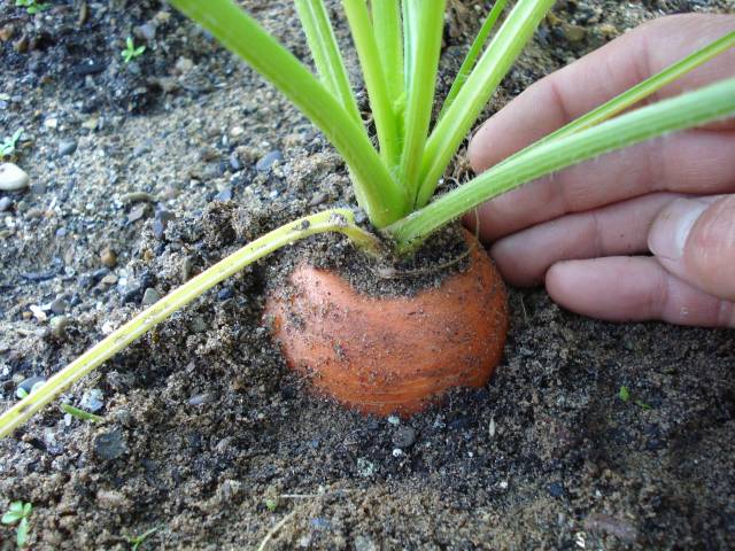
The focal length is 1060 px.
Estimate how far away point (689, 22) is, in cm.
25.3
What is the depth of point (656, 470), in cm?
23.7
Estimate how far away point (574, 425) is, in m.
0.241
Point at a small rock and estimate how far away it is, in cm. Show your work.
Location: (611, 527)
Opposite edges: (585, 519), (637, 535)
Size in pixels = √((637 − 585)² + (535 − 519)²) = 54 px
True size ≈ 1.2 cm
Depth = focal length × true size / size in pixels = 1060 × 1.2 / 54 = 23.6 cm
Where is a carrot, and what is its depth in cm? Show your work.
Location: (391, 336)
Opposite edges: (278, 339), (505, 332)
Size in pixels = √((505 − 278)² + (339 − 332)²) = 227 px
True size ≈ 5.3 cm
Depth = focal length × true size / size in pixels = 1060 × 5.3 / 227 = 24.7 cm
